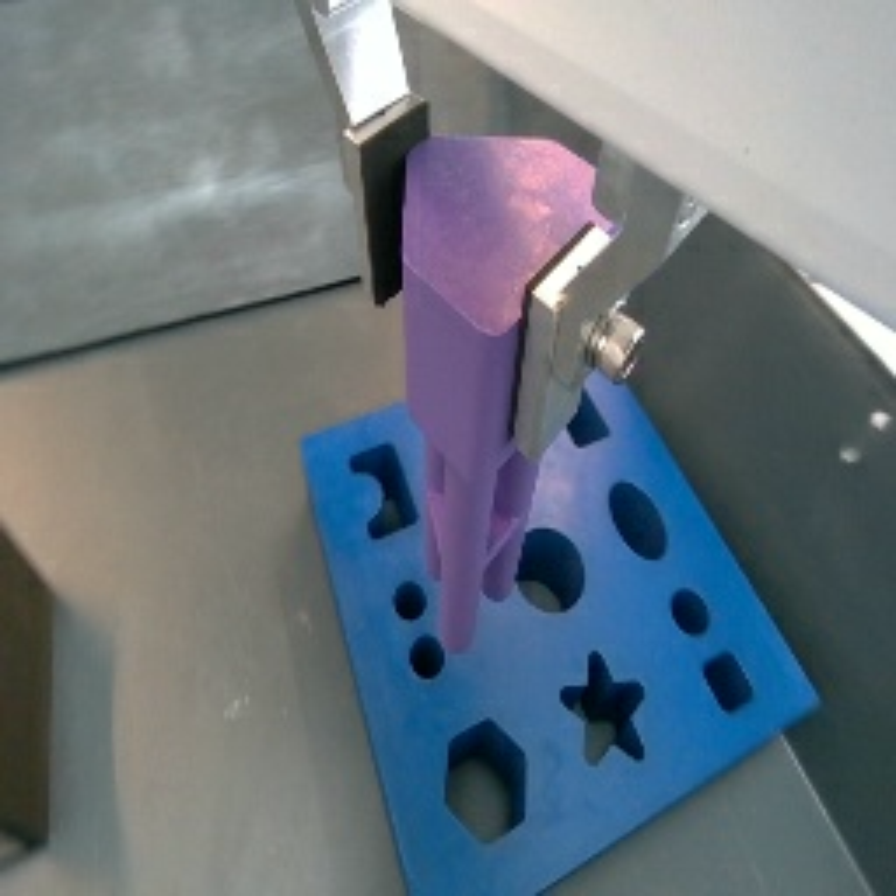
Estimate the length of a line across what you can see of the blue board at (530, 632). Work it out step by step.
Physical span: about 23.1 cm
Opposite edges: (355, 676), (742, 580)
Span in the image = sqrt((742 - 355)^2 + (676 - 580)^2) = 399 px
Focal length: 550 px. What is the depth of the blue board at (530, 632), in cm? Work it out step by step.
Distance = focal length * physical span / span in the image = 550 * 23.1 / 399 = 31.8 cm
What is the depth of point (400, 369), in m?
0.460
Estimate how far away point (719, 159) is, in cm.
6.6
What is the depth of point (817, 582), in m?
0.315
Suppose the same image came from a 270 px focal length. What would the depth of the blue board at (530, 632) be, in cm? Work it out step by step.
Distance = focal length * physical span / span in the image = 270 * 23.1 / 399 = 15.6 cm
